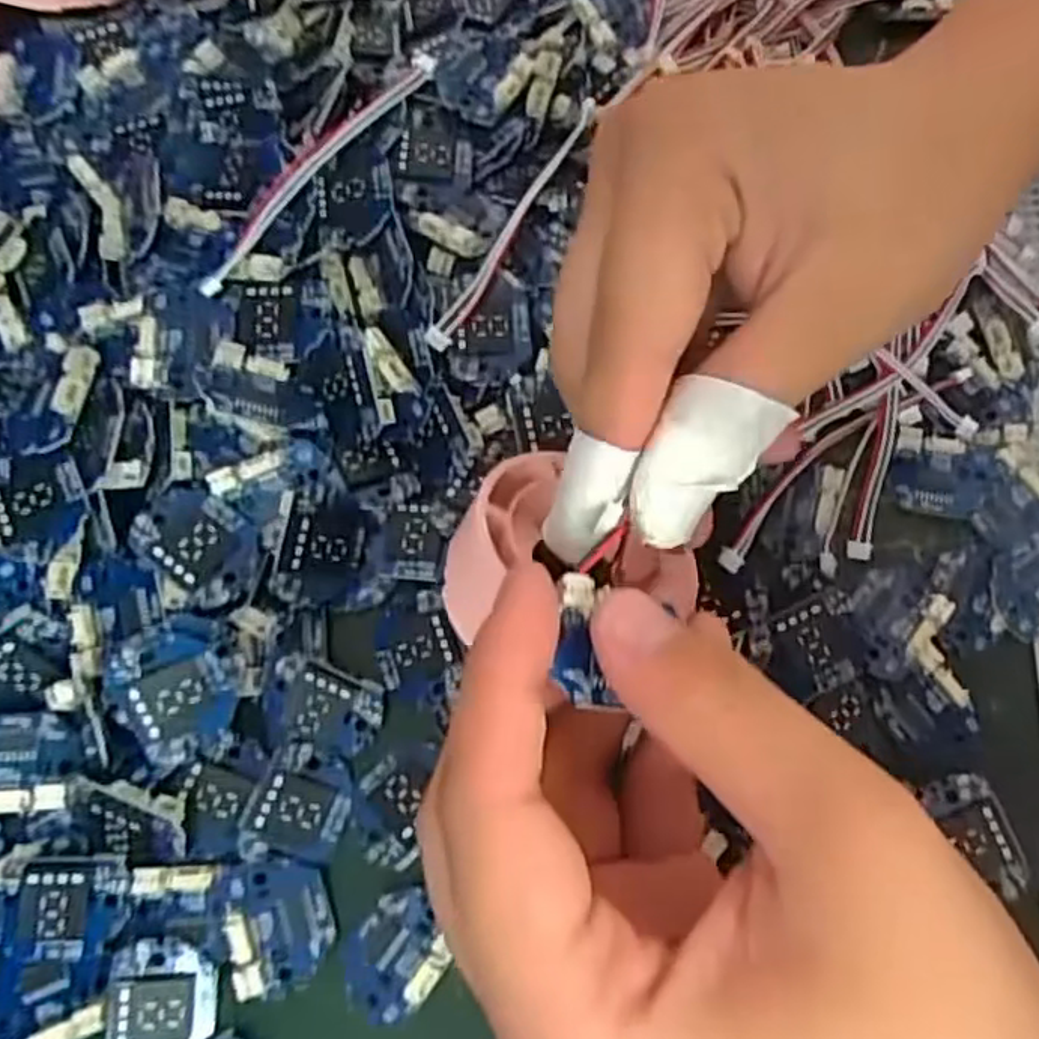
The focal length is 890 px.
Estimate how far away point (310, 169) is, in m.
0.23
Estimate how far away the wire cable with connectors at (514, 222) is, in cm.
24.4
